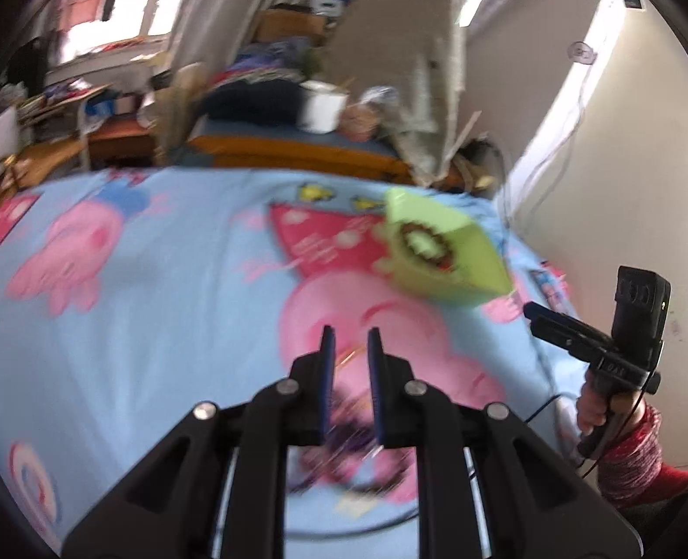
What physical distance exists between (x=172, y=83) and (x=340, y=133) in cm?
85.2

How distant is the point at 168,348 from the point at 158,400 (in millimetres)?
43

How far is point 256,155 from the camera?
396 mm

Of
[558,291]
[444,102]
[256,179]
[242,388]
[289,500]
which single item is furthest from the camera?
[558,291]

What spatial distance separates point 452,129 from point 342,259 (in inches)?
13.96

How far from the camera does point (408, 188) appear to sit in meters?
0.483

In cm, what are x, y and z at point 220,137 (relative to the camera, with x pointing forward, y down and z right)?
(35.0, -22.3, -19.7)

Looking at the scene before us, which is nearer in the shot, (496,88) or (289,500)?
(289,500)

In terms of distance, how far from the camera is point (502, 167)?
0.534 meters

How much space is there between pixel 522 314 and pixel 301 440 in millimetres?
403

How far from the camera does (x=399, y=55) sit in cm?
40.5

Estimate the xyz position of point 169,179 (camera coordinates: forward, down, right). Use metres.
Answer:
(0.298, -0.137, -0.243)

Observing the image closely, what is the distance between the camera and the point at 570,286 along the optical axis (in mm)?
507

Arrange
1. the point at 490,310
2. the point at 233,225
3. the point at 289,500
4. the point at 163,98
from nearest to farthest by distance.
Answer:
the point at 289,500, the point at 233,225, the point at 490,310, the point at 163,98

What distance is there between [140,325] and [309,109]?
1.327ft

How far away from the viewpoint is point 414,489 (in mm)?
156

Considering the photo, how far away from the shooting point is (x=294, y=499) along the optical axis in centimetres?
13.3

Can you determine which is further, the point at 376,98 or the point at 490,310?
the point at 376,98

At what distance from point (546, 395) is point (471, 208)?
1.460ft

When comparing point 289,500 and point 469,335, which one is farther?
point 469,335

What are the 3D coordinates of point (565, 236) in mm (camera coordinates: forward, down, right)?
(520, -108, 578)

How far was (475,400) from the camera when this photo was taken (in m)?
0.227

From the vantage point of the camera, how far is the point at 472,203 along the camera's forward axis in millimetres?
586
